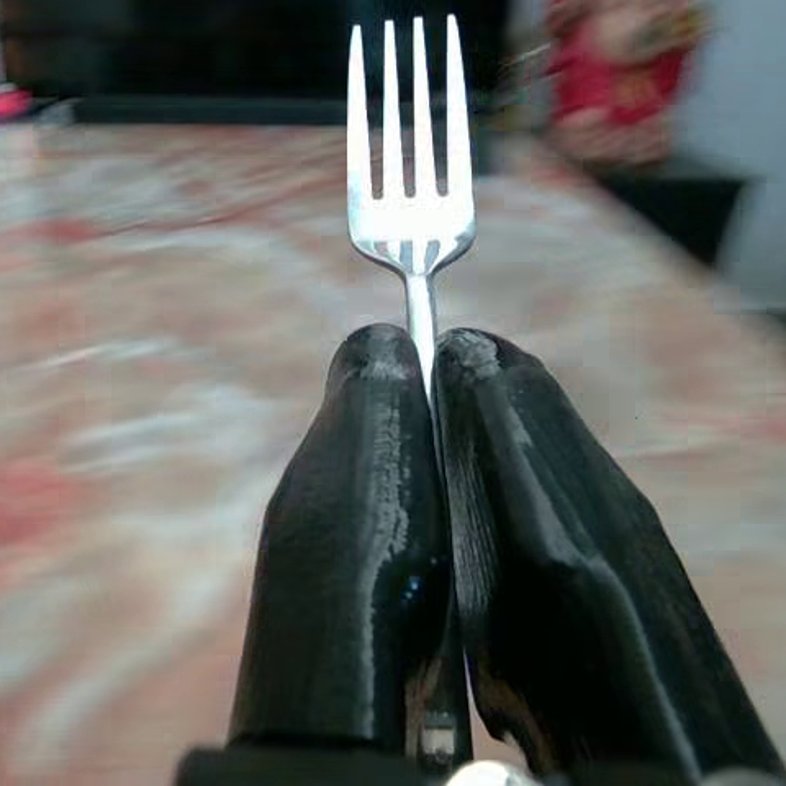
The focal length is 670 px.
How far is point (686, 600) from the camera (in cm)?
6.0
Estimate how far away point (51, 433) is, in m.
0.259
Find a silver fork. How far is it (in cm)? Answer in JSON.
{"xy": [416, 233], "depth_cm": 12.2}
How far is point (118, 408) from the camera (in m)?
0.275
